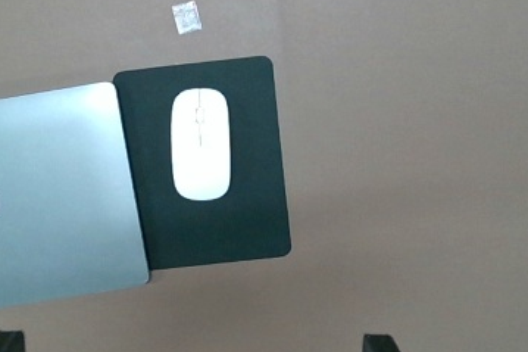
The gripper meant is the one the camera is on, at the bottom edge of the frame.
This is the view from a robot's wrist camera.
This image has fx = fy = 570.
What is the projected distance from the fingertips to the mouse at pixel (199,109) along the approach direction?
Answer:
Around 41.9 centimeters forward.
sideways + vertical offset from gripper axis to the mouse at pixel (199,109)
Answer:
It's 2.3 centimeters left and 4.8 centimeters up.
